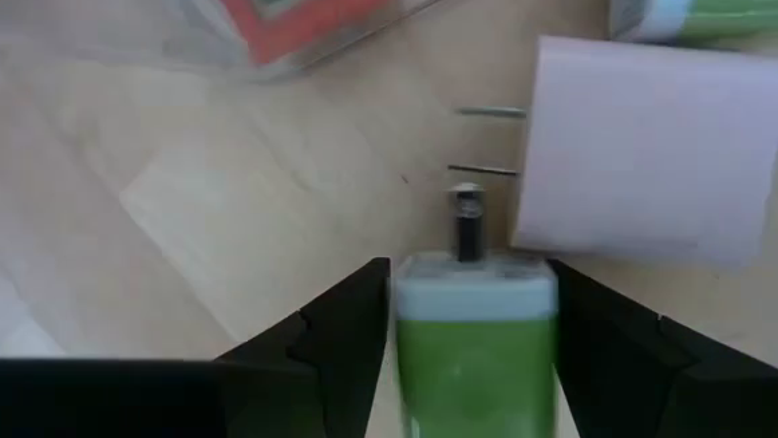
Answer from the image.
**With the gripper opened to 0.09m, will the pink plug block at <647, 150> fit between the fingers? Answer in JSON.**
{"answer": true}

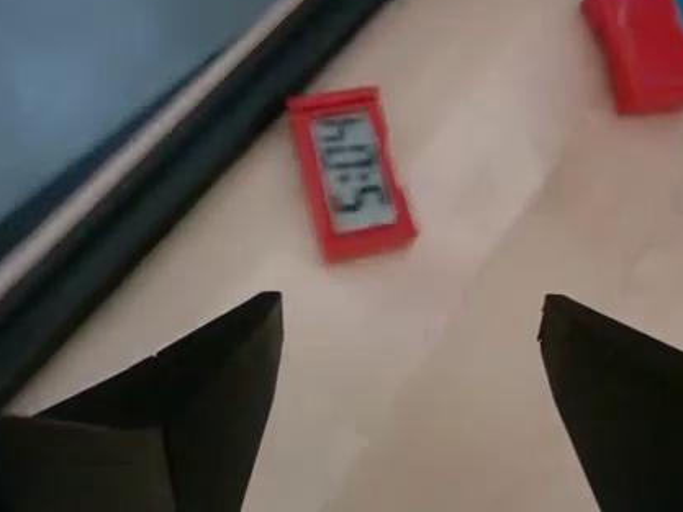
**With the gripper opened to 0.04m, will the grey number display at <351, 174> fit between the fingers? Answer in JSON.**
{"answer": true}

